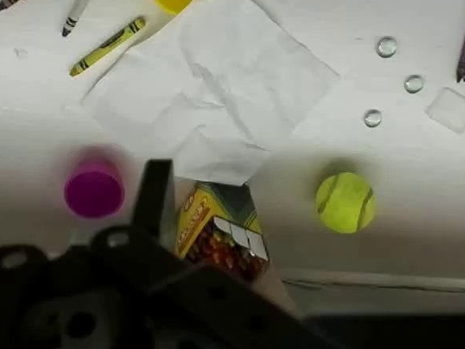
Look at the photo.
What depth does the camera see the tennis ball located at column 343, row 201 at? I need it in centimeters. Looks like 62.7 cm.
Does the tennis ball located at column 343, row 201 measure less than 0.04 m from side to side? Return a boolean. False
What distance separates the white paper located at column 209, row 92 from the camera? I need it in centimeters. The depth is 57.6 cm.
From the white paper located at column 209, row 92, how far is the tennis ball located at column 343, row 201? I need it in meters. Looks like 0.192 m.
